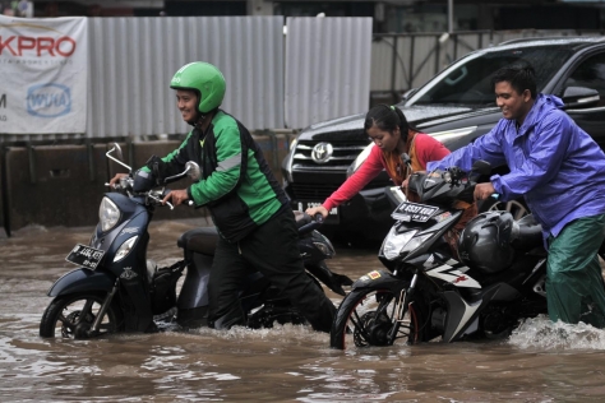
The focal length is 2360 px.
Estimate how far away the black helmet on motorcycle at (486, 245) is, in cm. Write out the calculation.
Edges: (487, 211), (488, 273)
Actual span ≈ 31.8 cm
Span in the image = sqrt((488 - 487)^2 + (273 - 211)^2) = 62 px
Depth = focal length * actual span / span in the image = 2360 * 31.8 / 62 = 1210.5 cm
